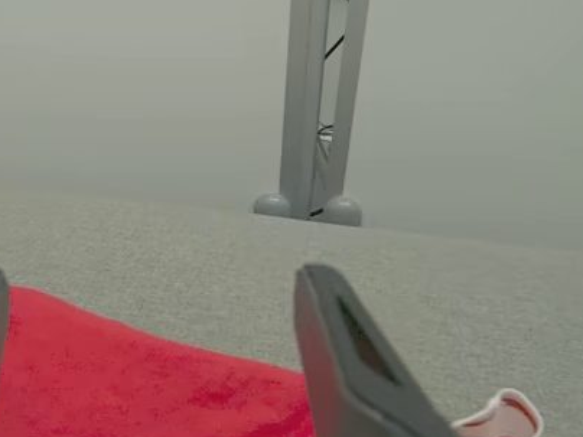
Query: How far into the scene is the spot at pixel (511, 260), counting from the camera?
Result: 44.7 cm
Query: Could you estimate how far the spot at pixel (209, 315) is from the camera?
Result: 35.5 cm
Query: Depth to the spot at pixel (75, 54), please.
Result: 71.6 cm
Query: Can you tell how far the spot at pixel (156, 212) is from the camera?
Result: 46.0 cm
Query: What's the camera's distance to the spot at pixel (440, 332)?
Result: 36.6 cm
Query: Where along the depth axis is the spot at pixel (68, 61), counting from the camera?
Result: 71.9 cm
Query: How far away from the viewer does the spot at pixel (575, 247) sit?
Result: 76.2 cm
